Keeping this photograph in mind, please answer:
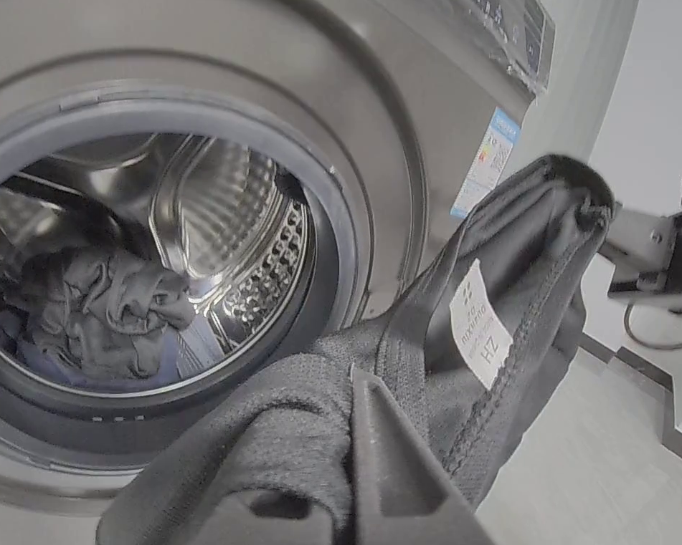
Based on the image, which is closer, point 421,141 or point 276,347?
point 421,141

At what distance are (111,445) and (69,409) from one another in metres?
0.053

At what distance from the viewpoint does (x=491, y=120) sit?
1.040ft

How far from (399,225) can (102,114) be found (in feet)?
0.806

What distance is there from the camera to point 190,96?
0.554ft

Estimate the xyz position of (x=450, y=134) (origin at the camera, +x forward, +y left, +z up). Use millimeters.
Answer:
(293, -94, 114)

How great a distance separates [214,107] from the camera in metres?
0.179

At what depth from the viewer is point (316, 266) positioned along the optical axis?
0.329 m

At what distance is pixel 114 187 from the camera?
16.75 inches

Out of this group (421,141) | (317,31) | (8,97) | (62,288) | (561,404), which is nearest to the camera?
(8,97)

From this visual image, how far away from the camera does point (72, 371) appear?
34.8cm

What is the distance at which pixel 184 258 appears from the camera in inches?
21.19

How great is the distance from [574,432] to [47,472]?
61.00 inches

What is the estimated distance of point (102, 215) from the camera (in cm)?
43.5

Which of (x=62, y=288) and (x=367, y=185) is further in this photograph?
(x=62, y=288)

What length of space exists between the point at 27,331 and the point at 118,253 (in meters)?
0.142

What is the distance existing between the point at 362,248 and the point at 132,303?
0.864 ft

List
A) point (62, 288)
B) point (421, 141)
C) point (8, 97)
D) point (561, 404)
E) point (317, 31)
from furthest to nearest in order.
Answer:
point (561, 404) > point (62, 288) > point (421, 141) > point (317, 31) > point (8, 97)

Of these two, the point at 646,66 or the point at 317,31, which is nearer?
the point at 317,31

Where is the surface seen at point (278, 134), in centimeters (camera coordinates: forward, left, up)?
(20.9, 3.8, 8.2)

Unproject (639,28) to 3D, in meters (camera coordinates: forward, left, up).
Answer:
(1.662, -2.001, 1.458)

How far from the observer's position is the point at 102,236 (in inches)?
17.43

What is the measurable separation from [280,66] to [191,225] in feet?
1.235
